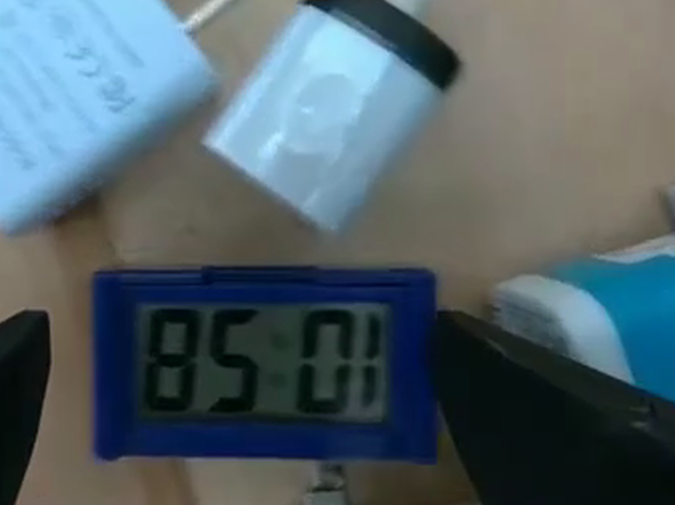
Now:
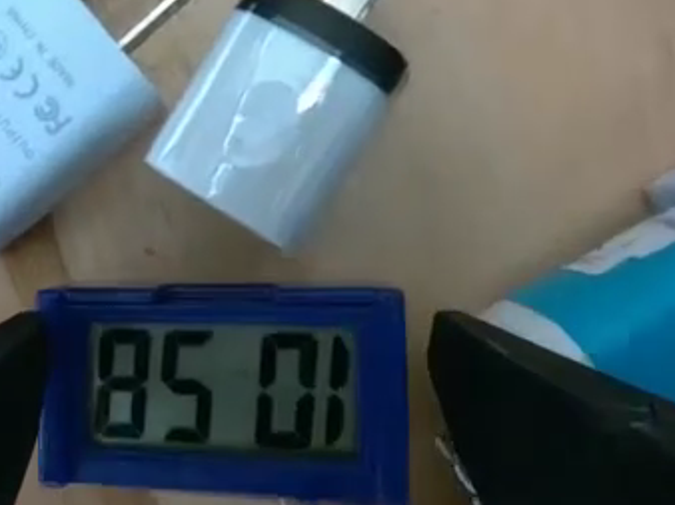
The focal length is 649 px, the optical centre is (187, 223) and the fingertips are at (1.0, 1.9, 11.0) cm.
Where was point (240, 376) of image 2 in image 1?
[284, 349]
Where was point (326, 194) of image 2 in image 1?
[375, 182]
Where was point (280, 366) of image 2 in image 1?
[321, 339]
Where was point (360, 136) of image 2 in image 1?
[412, 130]
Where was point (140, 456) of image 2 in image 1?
[187, 425]
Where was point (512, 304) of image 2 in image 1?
[543, 279]
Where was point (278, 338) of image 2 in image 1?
[319, 315]
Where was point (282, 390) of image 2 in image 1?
[323, 361]
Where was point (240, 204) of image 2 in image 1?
[294, 188]
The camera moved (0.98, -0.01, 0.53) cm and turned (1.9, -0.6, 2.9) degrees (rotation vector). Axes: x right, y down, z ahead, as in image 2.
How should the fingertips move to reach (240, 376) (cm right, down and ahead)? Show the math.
Same point in image 1: (284, 349)
Lens distortion: small
Without the rotation = (284, 349) rotated by (-1.9, 0.6, -2.9) degrees = (299, 366)
Parallax in x = 299 - 240 = 59 px
Pixels from centre = 299 - 187 = 112 px
Depth = (focal length * move right - pixels from centre * move ahead) / parallax = (649 * 0.98 - 112 * 0.53) / 59 = (636.02 - 59.36) / 59 = 576.66 / 59 = 9.8 cm
Right of the camera = (x - centre x) * depth / focal length = (240 - 187) * 9.8 / 649 = 0.8 cm
Down from the camera = (y - centre y) * depth / focal length = (376 - 223) * 9.8 / 649 = 2.3 cm
From the fingertips = (right, down, depth) - fingertips = (0.8, 2.3, 9.8) - (1.0, 1.9, 11.0) = (-0.2, 0.4, -1.2) cm
Between the fingers? yes
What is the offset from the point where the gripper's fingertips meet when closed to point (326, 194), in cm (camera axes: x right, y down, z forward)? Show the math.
Same point in image 1: (375, 182)
Lens distortion: small
Without the rotation = (375, 182) rotated by (-1.9, 0.6, -2.9) degrees = (380, 194)
Parallax in x = 380 - 326 = 54 px
Pixels from centre = 380 - 187 = 193 px
Depth = (focal length * move right - pixels from centre * move ahead) / parallax = (649 * 0.98 - 193 * 0.53) / 54 = (636.02 - 102.29) / 54 = 533.73 / 54 = 9.9 cm
Right of the camera = (x - centre x) * depth / focal length = (326 - 187) * 9.9 / 649 = 2.1 cm
Down from the camera = (y - centre y) * depth / focal length = (194 - 223) * 9.9 / 649 = -0.4 cm
From the fingertips = (right, down, depth) - fingertips = (2.1, -0.4, 9.9) - (1.0, 1.9, 11.0) = (1.1, -2.3, -1.1) cm
Between the fingers? no
